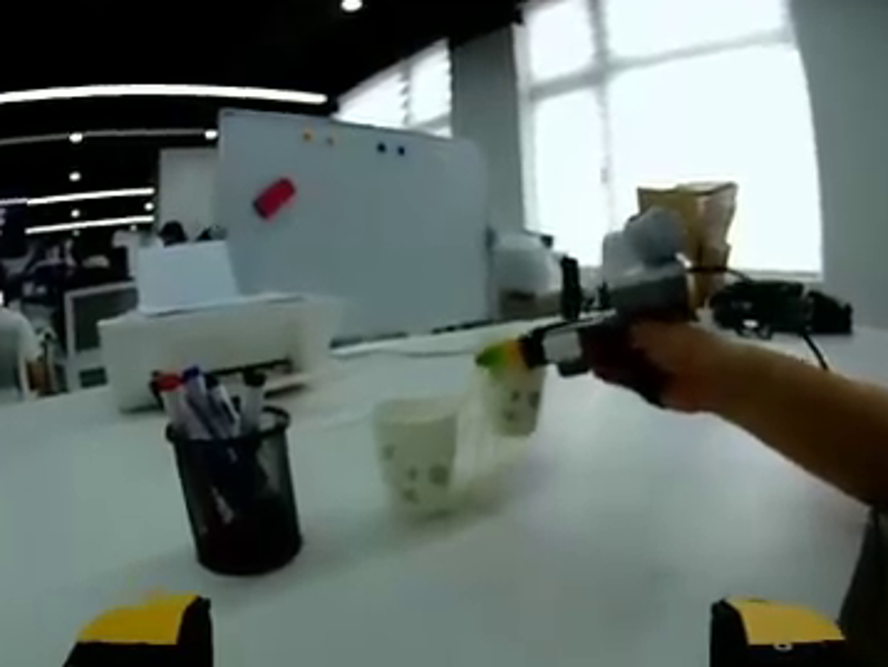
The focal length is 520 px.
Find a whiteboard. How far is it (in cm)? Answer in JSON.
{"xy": [380, 231], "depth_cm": 141.7}
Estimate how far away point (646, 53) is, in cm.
226.1
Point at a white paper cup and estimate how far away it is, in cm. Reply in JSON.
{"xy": [417, 430], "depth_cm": 37.7}
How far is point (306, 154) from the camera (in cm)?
123.7
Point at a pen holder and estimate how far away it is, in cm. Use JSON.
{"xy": [236, 479], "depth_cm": 30.5}
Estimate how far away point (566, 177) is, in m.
2.847
